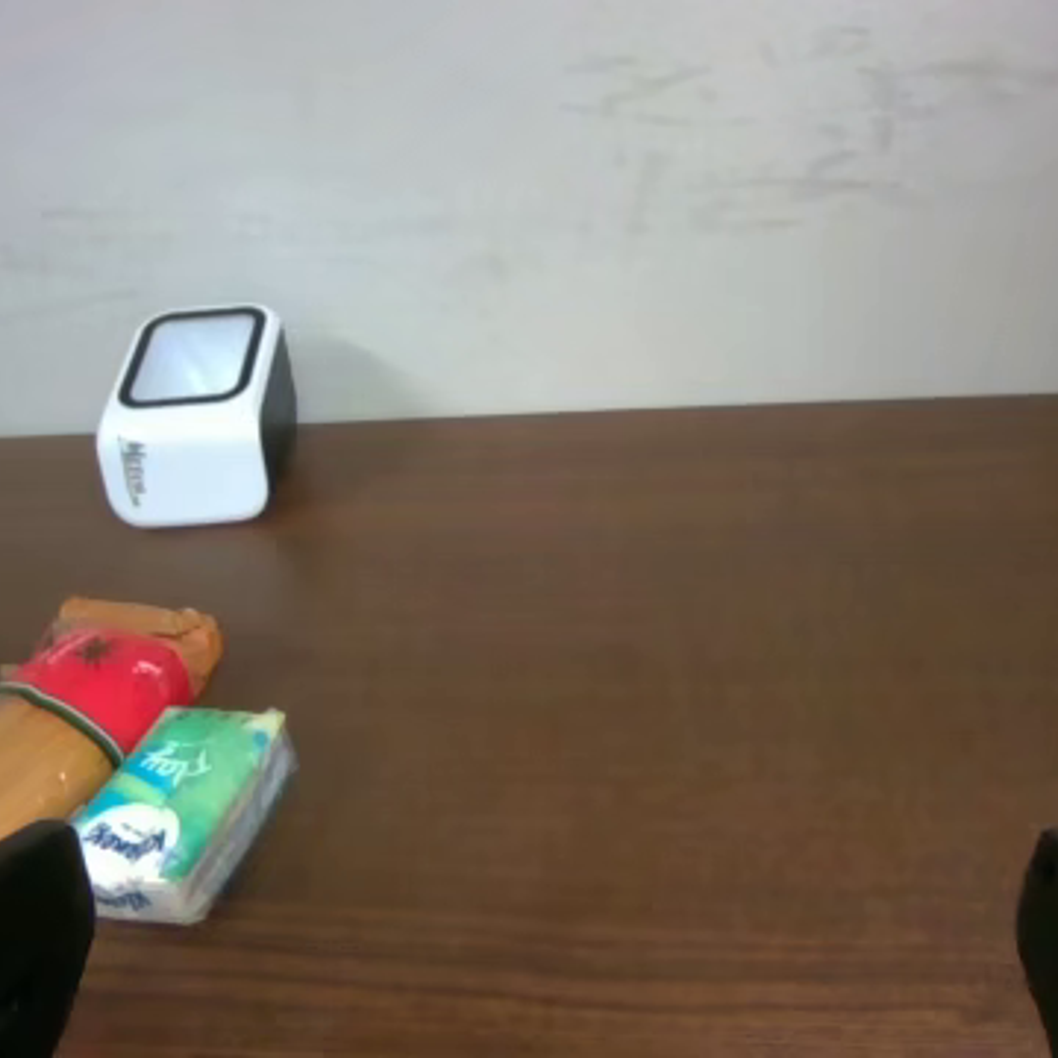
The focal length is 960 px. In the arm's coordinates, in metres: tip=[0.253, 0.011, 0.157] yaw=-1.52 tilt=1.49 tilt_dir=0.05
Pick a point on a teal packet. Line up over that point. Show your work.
Teal packet: at (168, 824)
Spot straight below the gripper: below the picture
Error right in the picture ≈ -0.133 m
Error up in the picture ≈ 0.148 m
Picture right, in the arm's axes = (cos(yaw), sin(yaw)) = (cos(-1.52), sin(-1.52)) = (0.051, -0.999)
Picture up, in the arm's axes = (-sin(yaw), cos(yaw)) = (0.999, 0.051)
Move = error right × picture right + error up × picture up = -0.133 × (0.051, -0.999) + 0.148 × (0.999, 0.051) = (0.141, 0.140) m
Goal = tip + move = (0.253, 0.011) + (0.141, 0.140) = (0.394, 0.151) m
Distance to move = √(0.141² + 0.140²) = 0.199 m
Lined up to begin with (within 0.02 m)? 0.199 ≥ 0.02, so no
